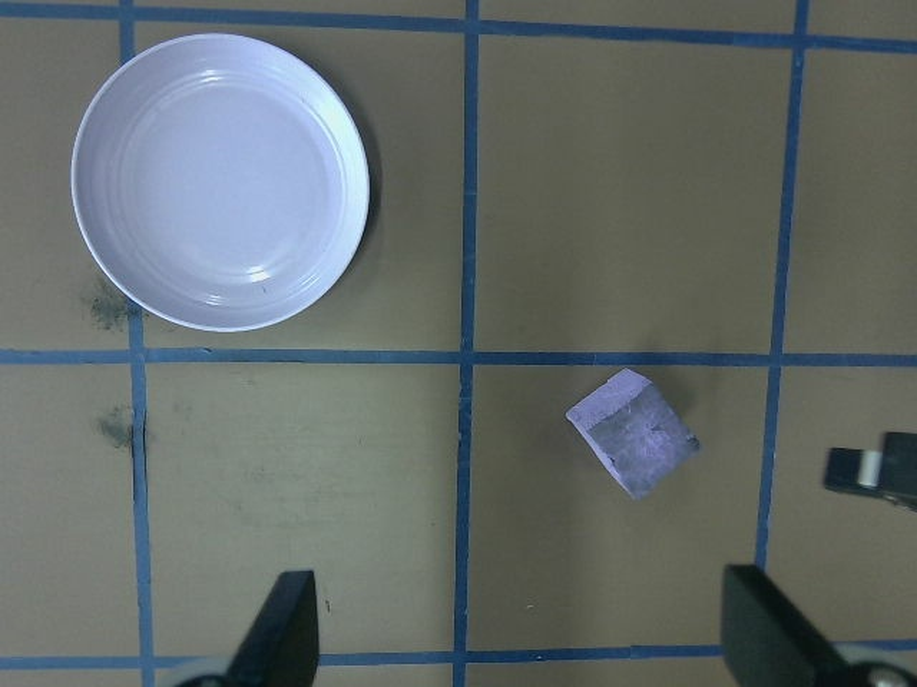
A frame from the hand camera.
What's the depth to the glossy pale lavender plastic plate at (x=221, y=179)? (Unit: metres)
It's roughly 0.469 metres from the lens.
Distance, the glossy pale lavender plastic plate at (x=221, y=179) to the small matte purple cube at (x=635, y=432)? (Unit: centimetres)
It comes to 33.9 centimetres.
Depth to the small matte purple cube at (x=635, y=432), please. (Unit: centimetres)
It's about 45.1 centimetres away.
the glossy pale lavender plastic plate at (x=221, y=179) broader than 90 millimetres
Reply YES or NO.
YES
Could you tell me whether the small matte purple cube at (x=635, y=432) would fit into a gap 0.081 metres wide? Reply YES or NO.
YES
